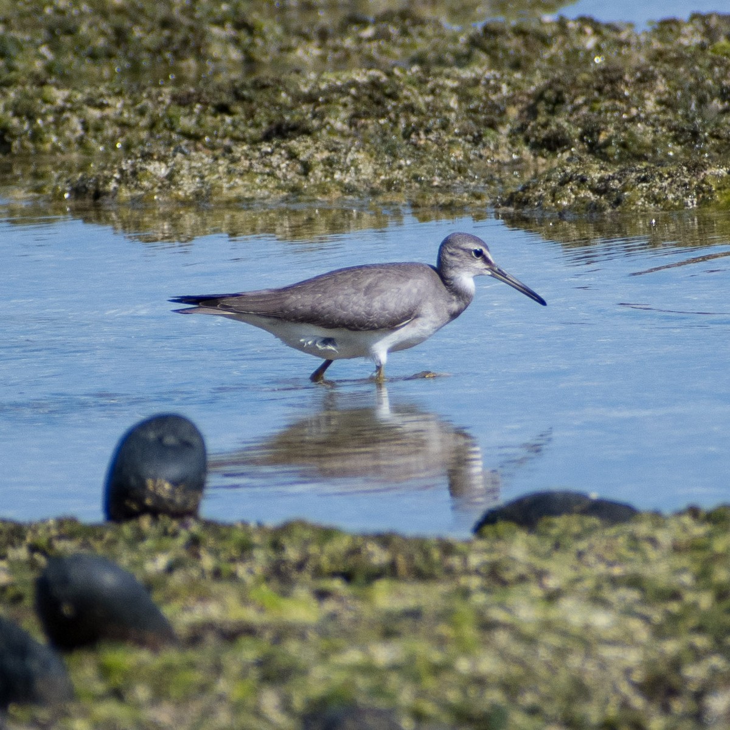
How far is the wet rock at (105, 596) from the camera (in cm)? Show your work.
Opposite edges: (40, 618), (167, 619)
Real size ≈ 32.5 cm
Apparent size = sqrt((167 - 40)^2 + (619 - 618)^2) = 127 px
Focal length ≈ 2240 px
Distance = focal length * real size / apparent size = 2240 * 32.5 / 127 = 573.2 cm
